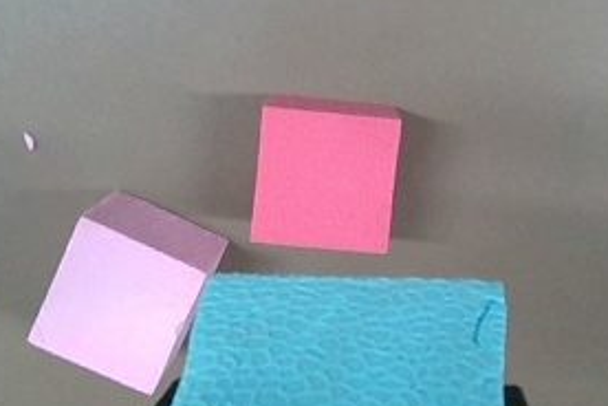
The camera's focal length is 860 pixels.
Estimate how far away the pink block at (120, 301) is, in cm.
39.0
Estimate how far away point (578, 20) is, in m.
0.428
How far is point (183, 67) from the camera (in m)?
0.419
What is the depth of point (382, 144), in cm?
37.2
